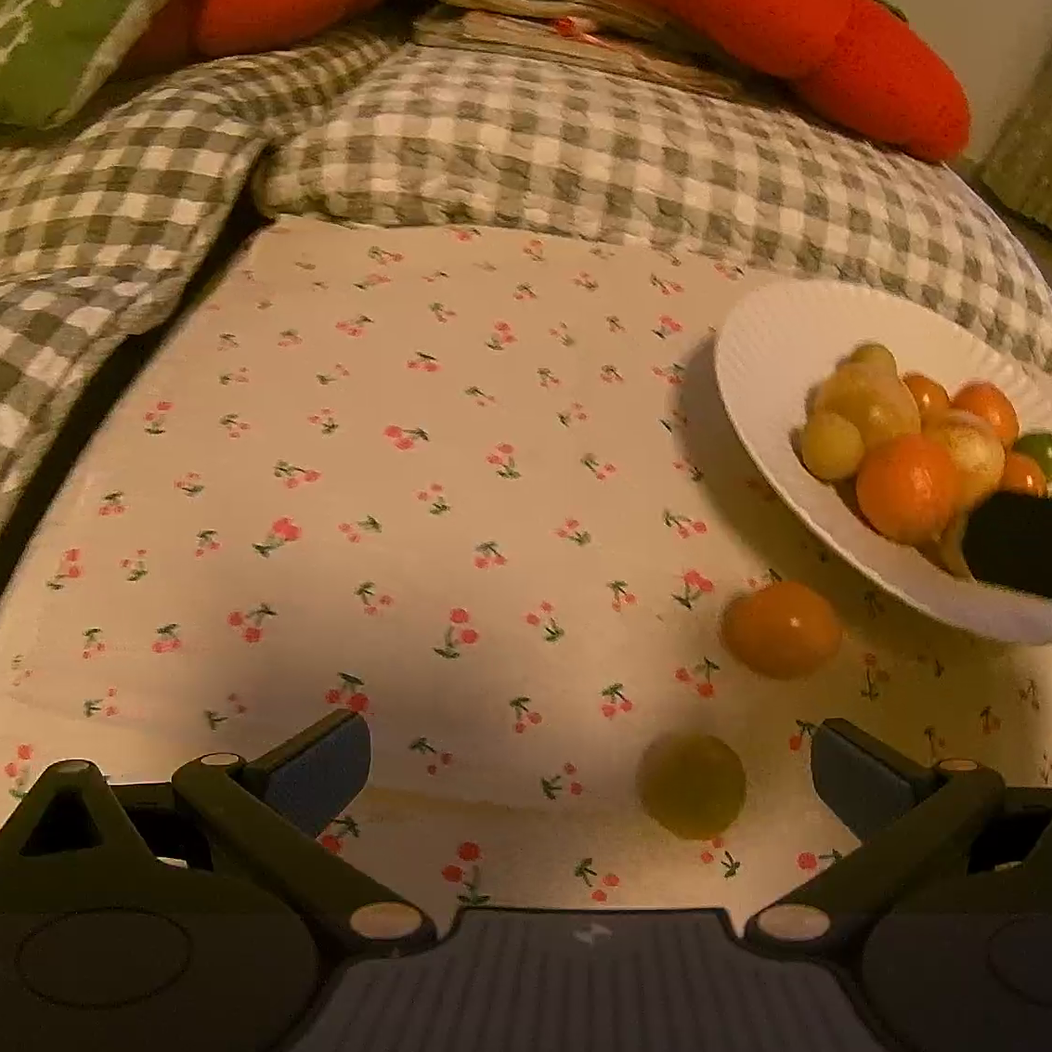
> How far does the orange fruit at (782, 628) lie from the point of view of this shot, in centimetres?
21.6 centimetres
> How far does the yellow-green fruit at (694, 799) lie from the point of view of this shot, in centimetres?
18.3 centimetres
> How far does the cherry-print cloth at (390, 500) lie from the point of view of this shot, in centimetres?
24.4 centimetres
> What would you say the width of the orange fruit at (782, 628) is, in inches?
1.5 inches
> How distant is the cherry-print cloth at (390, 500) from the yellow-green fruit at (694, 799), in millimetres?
148 millimetres
